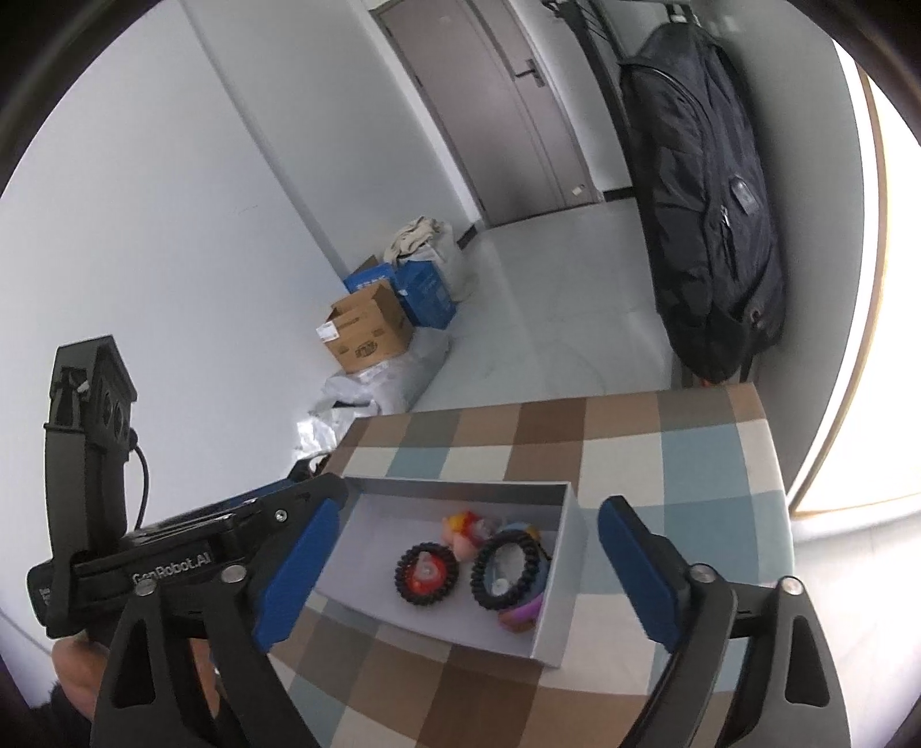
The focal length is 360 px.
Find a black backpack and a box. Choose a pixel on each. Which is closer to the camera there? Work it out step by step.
Black backpack: pixel (701, 193), depth ≈ 24.6 cm
Box: pixel (366, 328), depth ≈ 112.6 cm
Depths: 24.6 < 112.6
Closer: black backpack
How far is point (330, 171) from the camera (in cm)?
124.9
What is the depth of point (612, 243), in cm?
147.0
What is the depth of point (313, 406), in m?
1.178
